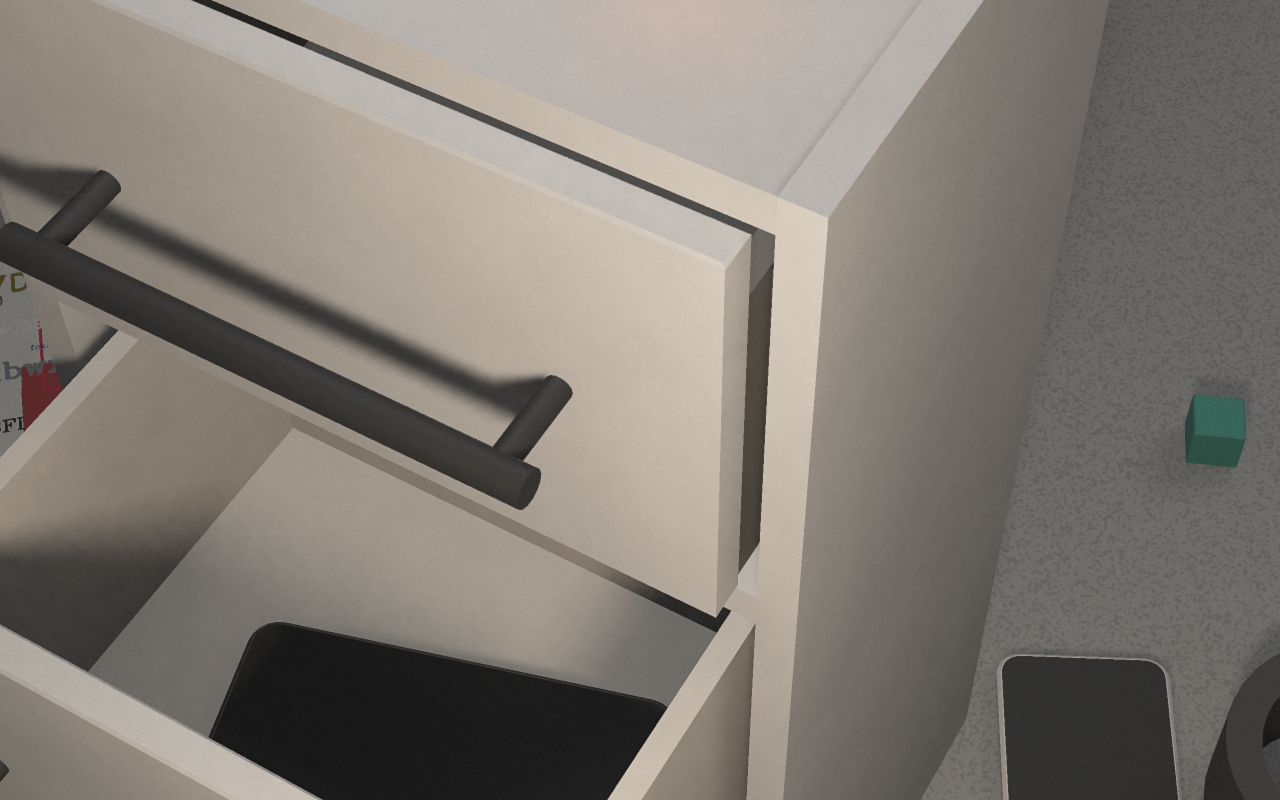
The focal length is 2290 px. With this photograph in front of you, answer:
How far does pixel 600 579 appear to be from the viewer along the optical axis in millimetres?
799

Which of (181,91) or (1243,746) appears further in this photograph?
(1243,746)

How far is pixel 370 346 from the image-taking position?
23.56 inches

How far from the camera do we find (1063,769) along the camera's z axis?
0.934m

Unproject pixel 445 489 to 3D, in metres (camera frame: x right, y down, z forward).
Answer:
(-0.069, 0.032, 0.813)

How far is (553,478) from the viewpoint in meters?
0.598

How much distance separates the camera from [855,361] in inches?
21.74

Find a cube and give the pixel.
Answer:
(1215, 431)

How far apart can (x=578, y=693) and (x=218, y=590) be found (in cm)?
13.5

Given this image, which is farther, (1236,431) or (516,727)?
(1236,431)

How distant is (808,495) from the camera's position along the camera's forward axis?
0.564 meters

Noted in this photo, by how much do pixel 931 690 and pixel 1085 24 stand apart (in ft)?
1.003

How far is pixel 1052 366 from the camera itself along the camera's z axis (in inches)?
42.26

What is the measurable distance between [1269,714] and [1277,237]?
0.976 feet

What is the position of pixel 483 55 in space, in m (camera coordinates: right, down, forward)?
(-0.035, -0.077, 0.515)

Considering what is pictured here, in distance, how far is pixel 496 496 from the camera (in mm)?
544

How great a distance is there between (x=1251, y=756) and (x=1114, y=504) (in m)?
0.164

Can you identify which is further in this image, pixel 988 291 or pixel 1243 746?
pixel 1243 746
